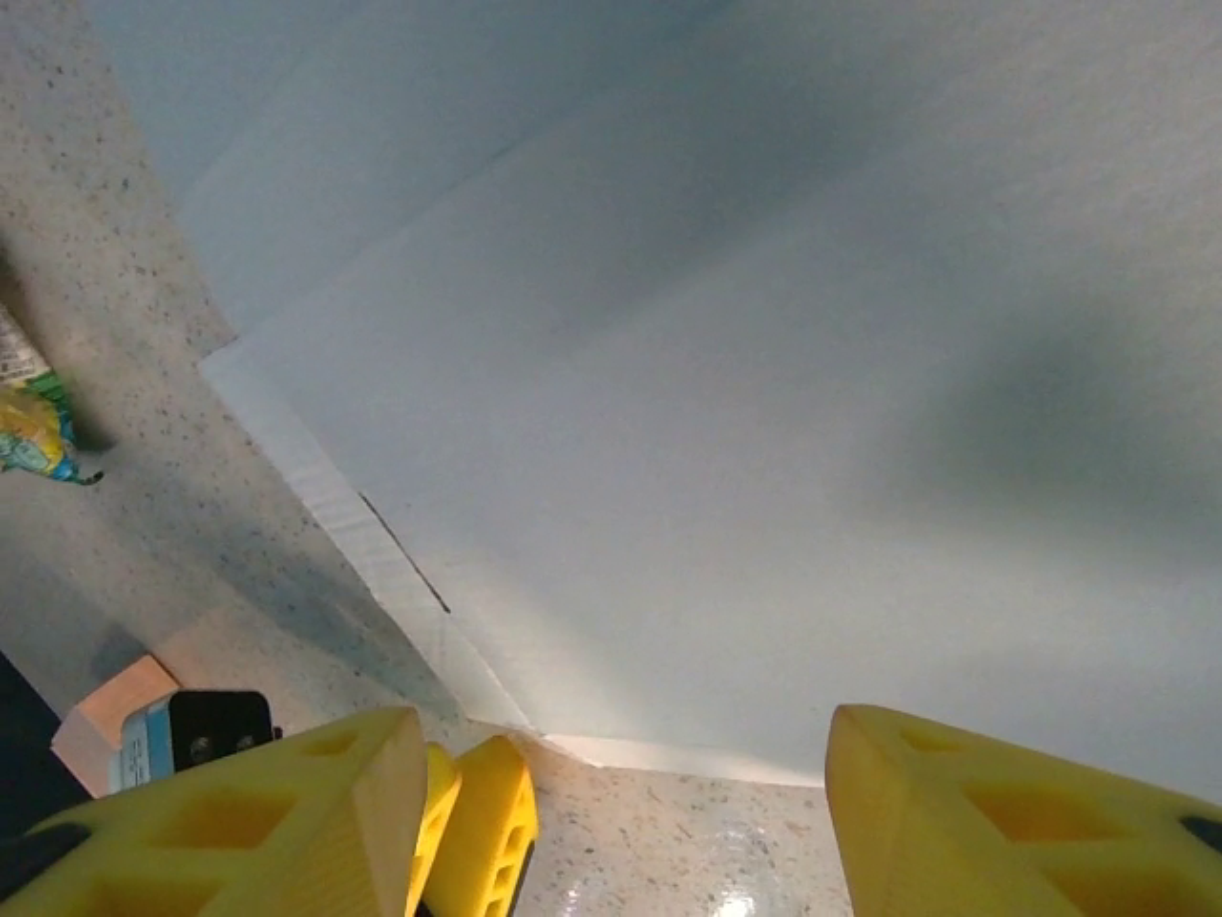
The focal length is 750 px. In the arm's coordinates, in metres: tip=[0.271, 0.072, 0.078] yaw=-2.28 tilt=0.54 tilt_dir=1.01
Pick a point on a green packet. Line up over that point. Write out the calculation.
Green packet: pixel (35, 415)
Spot straight below the gripper: (808, 483)
Error right in the image: about -0.288 m
Error up in the image: about -0.048 m, after correcting for the viewing angle (in raw pixels, the point is above the landing spot)
Image right, in the arm's axes = (cos(yaw), sin(yaw)) = (cos(-2.28), sin(-2.28)) = (-0.651, -0.759)
Image up, in the arm's axes = (-sin(yaw), cos(yaw)) = (0.759, -0.651)
Move = error right * image right + error up * image up = -0.288 * (-0.651, -0.759) + (-0.048) * (0.759, -0.651) = (0.151, 0.250) m
Goal = tip + move = (0.271, 0.072) + (0.151, 0.250) = (0.422, 0.322) m
Length of the move = sqrt(0.151^2 + 0.250^2) = 0.292 m
Lined up to begin with (within 0.02 m)? 0.292 >= 0.02, so no
